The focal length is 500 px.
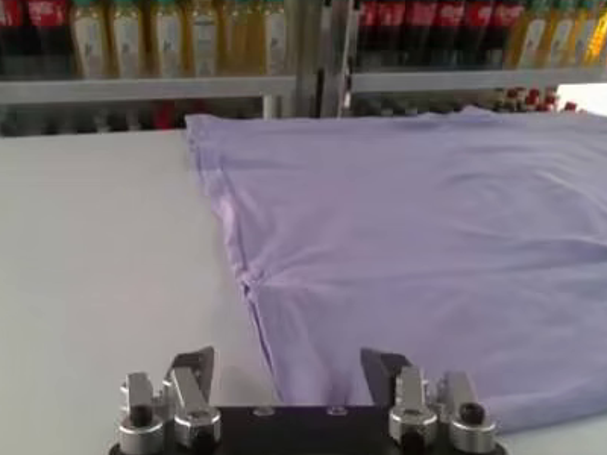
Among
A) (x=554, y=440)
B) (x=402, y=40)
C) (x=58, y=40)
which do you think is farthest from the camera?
(x=402, y=40)

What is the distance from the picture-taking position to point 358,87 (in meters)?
1.107

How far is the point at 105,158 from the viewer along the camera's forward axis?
43.9cm

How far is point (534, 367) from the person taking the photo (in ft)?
0.862

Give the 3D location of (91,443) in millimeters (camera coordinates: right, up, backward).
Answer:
(-86, -87, -193)

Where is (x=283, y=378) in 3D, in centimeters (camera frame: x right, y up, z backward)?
(-1.0, -7.2, -23.7)

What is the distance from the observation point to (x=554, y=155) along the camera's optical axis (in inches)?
20.84

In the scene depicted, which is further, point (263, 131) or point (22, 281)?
point (263, 131)

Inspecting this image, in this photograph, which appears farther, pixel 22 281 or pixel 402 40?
pixel 402 40

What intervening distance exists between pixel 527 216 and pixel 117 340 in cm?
32.1

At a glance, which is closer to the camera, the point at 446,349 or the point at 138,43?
the point at 446,349

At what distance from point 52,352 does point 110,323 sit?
32 mm

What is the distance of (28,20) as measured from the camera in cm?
85.4

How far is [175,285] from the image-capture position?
291 millimetres

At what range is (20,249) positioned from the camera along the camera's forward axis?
0.997 feet

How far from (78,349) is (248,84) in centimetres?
84.9

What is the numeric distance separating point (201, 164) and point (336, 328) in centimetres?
22.6

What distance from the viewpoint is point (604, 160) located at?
0.539m

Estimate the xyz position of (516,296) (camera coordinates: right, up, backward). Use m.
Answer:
(0.129, -0.042, -0.314)

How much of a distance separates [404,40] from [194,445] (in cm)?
111.1

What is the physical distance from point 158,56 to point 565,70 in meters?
0.959

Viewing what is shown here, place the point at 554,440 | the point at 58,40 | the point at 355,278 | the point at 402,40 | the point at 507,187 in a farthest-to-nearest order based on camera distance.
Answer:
the point at 402,40 → the point at 58,40 → the point at 507,187 → the point at 355,278 → the point at 554,440

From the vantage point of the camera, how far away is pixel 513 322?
0.291m
